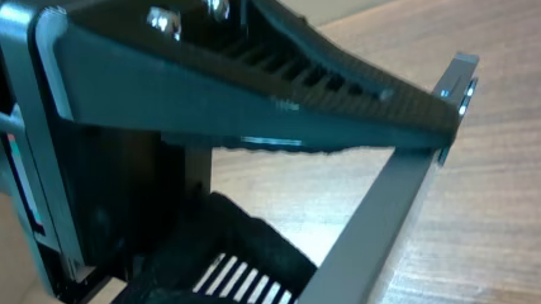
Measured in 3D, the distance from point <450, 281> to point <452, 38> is two hundred sixty-seven millimetres.
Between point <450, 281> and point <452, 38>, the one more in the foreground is point <450, 281>.
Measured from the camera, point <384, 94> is eighty-six millimetres away.
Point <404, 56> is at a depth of four hundred sixty-nine millimetres.
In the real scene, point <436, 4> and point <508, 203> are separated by two hundred eighty-six millimetres, point to point.
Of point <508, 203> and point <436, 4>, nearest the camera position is point <508, 203>.
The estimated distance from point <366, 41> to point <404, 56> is seventy-seven millimetres.
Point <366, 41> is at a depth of five hundred thirty-two millimetres.
